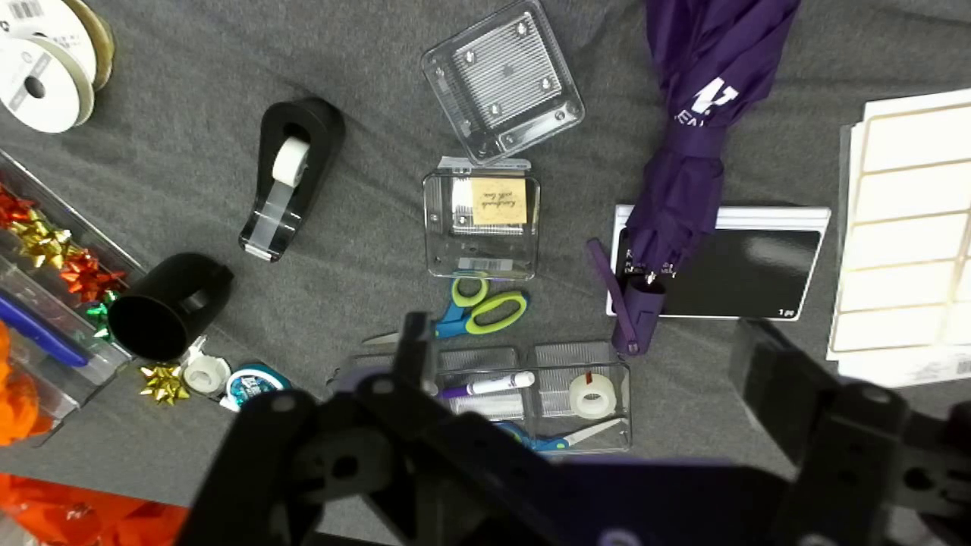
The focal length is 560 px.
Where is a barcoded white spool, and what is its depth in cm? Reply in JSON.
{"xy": [45, 97], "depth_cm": 50.1}
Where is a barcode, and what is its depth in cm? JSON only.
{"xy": [480, 264], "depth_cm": 51.7}
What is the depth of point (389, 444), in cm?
10.7
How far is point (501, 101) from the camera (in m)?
0.494
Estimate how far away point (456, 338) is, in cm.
62.8
